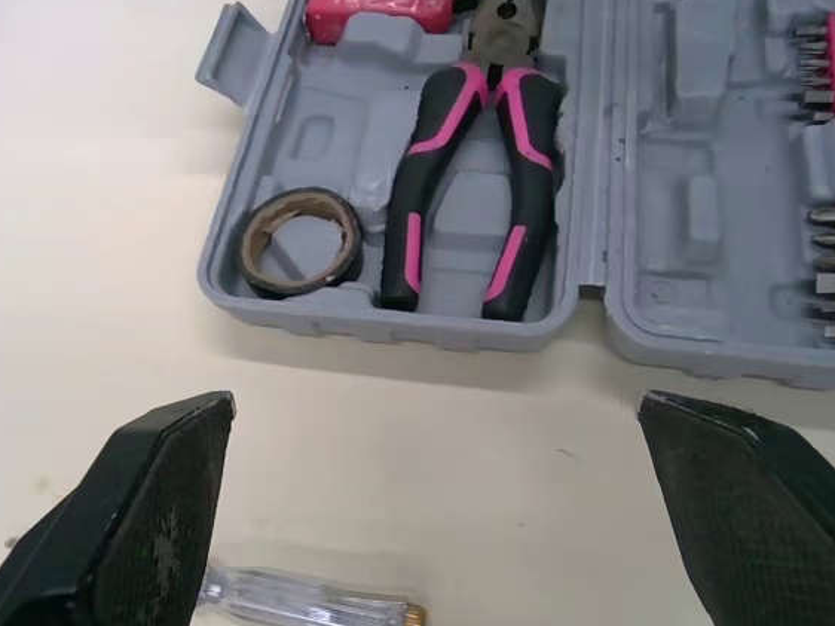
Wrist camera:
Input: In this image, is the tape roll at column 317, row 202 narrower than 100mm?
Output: Yes
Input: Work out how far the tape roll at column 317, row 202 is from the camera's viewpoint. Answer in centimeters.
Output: Around 20.3cm
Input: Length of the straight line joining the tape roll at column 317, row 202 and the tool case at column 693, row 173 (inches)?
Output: Around 4.9in
